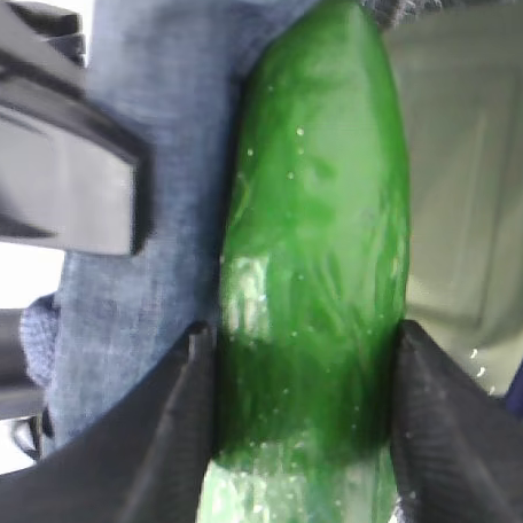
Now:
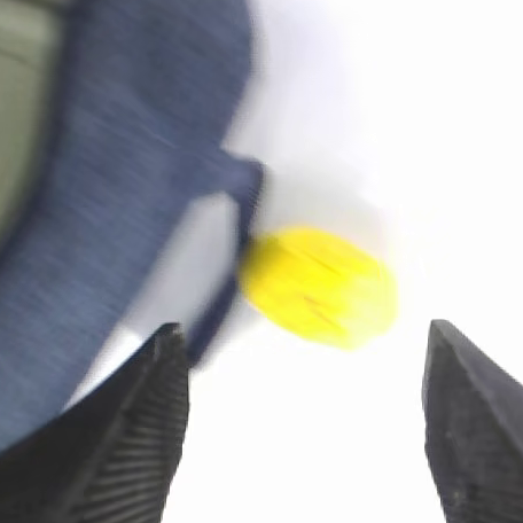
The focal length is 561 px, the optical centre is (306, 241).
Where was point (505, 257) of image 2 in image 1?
out of view
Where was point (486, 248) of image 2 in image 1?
out of view
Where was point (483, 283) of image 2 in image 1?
out of view
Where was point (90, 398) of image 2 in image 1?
on the gripper
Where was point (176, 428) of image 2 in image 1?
on the gripper
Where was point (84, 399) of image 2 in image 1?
on the gripper
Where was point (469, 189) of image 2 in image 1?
out of view
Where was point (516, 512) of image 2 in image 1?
on the gripper
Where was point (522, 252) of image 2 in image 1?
out of view
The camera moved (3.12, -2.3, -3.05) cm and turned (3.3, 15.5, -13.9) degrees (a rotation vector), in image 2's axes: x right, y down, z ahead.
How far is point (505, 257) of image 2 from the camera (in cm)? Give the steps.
Match in image 1: out of view, so can't triangulate
Depth by eye ≈ 26.7 cm
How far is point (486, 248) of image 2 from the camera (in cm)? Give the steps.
Match in image 1: out of view, so can't triangulate
Depth by eye ≈ 27.3 cm
